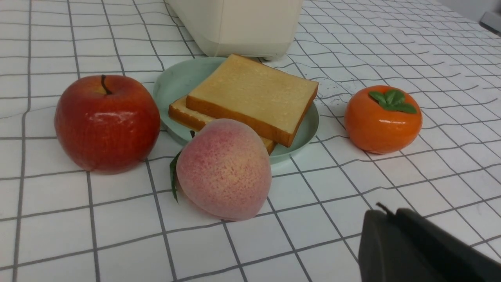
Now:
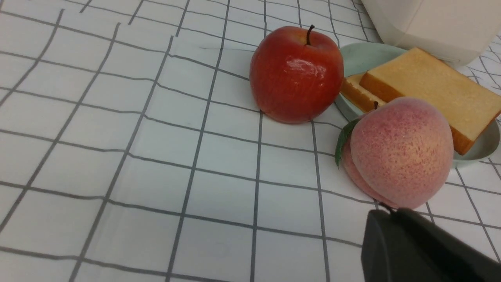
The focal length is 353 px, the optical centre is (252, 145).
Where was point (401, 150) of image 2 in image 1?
[218, 176]
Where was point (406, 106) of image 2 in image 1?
[212, 132]
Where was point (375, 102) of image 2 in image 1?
[203, 122]
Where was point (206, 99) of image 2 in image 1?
[19, 177]
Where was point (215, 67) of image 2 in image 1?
[21, 137]
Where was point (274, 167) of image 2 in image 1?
[112, 226]
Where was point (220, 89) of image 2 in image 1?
[35, 159]
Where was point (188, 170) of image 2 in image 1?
[9, 271]
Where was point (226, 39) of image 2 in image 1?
[33, 97]
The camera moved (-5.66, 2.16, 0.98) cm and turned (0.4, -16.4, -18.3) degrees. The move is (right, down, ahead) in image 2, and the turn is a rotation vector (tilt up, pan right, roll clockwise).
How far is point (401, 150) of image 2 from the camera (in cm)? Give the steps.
In image 1: (218, 176)
Lens distortion: small
Corrected for the turn = (218, 176) rotated by (-0.4, 16.4, 18.3) degrees = (310, 183)
Disparity in x = 310 - 401 = -91 px
Pixels from centre = 310 - 252 = 58 px
Depth = (focal length × move right - pixels from centre × move ahead) / disparity = (353 × (-5.66) - 58 × 0.98) / (-91) = (-1997.98 - 56.84) / (-91) = -2054.82 / (-91) = 22.6 cm
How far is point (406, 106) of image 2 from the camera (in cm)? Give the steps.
In image 1: (212, 132)
Lens distortion: small
Corrected for the turn = (212, 132) rotated by (-0.4, 16.4, 18.3) degrees = (318, 139)
Disparity in x = 318 - 406 = -88 px
Pixels from centre = 318 - 252 = 66 px
Depth = (focal length × move right - pixels from centre × move ahead) / disparity = (353 × (-5.66) - 66 × 0.98) / (-88) = (-1997.98 - 64.68) / (-88) = -2062.66 / (-88) = 23.4 cm
